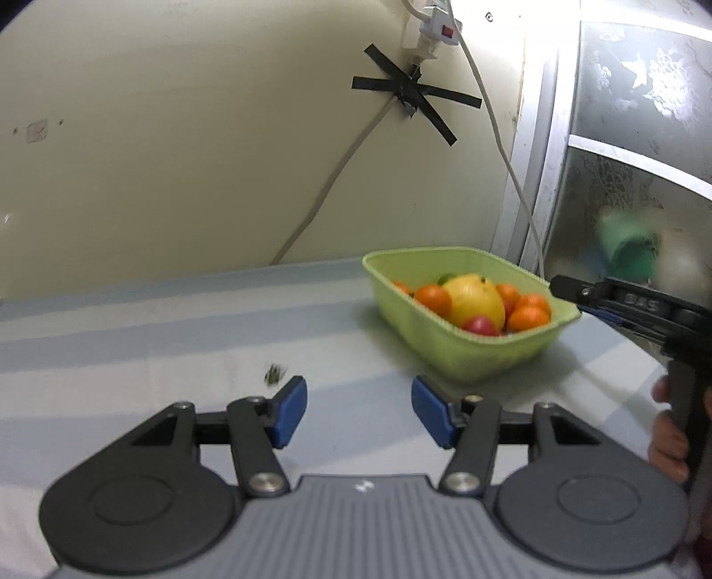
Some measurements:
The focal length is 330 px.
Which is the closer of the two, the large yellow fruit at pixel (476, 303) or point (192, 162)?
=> the large yellow fruit at pixel (476, 303)
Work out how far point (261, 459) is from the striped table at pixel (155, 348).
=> 23.4 cm
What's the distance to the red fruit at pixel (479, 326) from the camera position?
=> 22.1 cm
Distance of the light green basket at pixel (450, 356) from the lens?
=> 22.7 cm
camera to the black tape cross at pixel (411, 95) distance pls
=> 40.3 cm
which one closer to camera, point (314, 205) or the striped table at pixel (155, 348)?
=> the striped table at pixel (155, 348)
